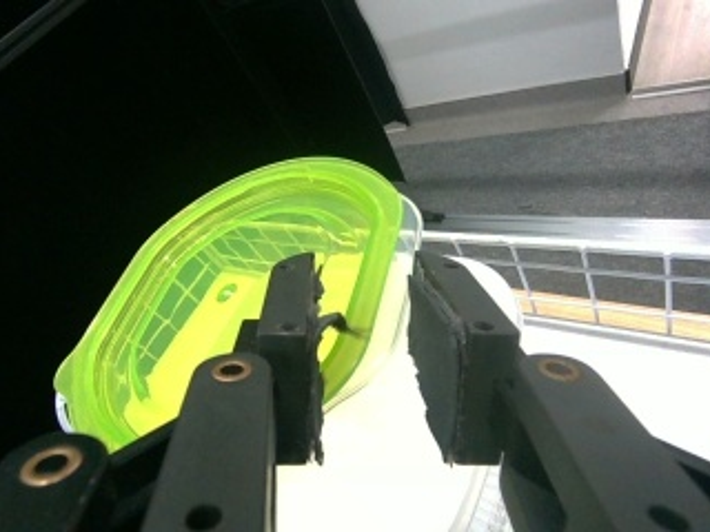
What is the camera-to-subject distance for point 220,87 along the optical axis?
122.5 cm

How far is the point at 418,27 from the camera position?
162.5 cm

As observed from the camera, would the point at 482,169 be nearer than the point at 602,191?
No

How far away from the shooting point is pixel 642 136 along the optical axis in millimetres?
1369

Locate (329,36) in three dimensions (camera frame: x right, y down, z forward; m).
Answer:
(-0.066, -0.585, 1.221)

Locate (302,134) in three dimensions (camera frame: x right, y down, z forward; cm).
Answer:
(-15.8, -39.5, 143.7)

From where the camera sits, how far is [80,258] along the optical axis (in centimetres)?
103.7

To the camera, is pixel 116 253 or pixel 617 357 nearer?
pixel 617 357

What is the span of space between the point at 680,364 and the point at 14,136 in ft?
3.616

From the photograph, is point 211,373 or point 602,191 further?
point 602,191

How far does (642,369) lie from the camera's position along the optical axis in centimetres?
19.5

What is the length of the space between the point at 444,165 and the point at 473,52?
0.380m

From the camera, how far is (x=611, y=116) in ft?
4.817

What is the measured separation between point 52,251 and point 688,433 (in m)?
1.122

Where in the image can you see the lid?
[220,300]

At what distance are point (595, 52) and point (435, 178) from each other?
1.896 ft

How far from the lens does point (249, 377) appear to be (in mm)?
69

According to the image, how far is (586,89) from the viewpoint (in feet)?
5.094
